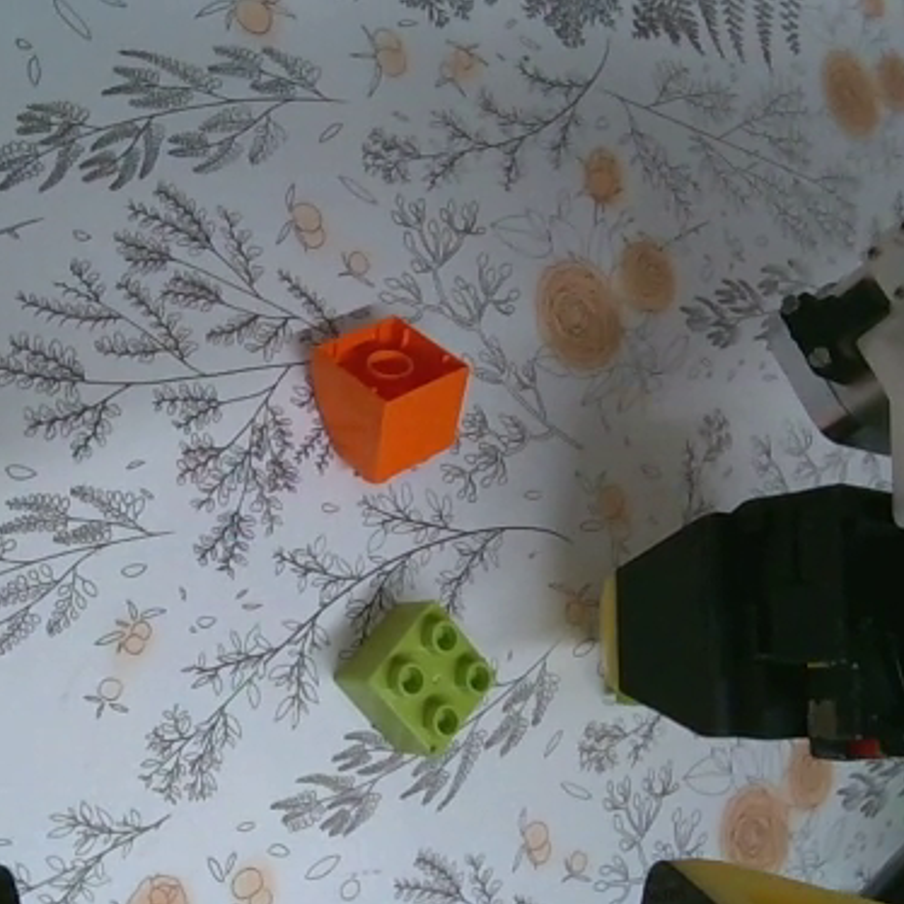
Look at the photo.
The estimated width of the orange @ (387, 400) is 0.043 m.
